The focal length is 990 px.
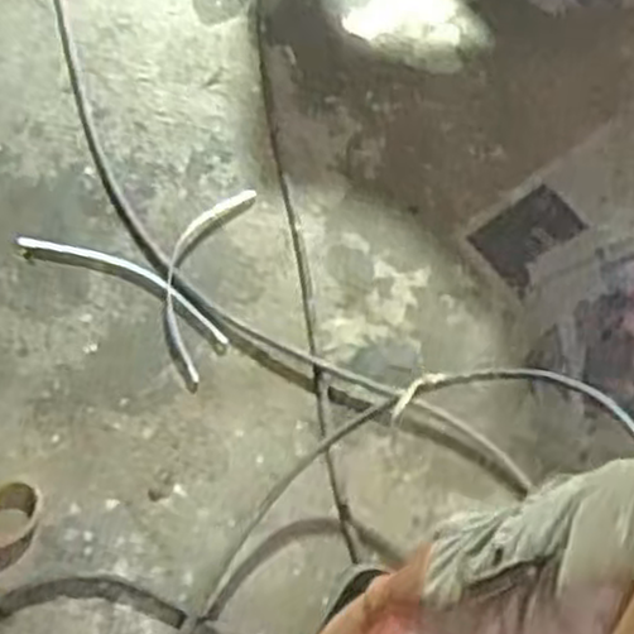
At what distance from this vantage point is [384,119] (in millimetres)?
1491

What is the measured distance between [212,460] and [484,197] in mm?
554

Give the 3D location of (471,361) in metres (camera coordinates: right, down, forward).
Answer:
(0.210, 0.061, 1.367)

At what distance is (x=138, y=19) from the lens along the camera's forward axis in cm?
157.7

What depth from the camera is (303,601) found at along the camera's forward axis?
4.154 feet

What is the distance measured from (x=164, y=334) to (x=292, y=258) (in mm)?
215

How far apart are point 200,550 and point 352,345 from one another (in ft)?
1.141

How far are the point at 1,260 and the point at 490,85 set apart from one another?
0.785m

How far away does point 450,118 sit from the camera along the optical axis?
151.3 centimetres

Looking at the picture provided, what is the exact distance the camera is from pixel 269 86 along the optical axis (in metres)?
1.553

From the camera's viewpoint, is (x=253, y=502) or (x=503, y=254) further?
(x=503, y=254)

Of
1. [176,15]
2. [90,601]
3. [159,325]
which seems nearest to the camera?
[90,601]

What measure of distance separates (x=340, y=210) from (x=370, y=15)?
342 millimetres

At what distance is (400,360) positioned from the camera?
1.367 meters

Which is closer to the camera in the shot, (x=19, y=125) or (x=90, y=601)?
(x=90, y=601)

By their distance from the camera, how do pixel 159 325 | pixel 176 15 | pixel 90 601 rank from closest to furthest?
pixel 90 601
pixel 159 325
pixel 176 15

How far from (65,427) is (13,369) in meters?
0.117

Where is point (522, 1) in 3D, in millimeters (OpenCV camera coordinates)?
(321, -495, 1584)

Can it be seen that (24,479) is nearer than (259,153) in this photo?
Yes

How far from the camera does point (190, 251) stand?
1.430m

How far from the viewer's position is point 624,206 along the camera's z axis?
1.466 m

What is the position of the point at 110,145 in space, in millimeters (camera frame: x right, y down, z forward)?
(-313, -260, 1484)

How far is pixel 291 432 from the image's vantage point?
1.327 meters
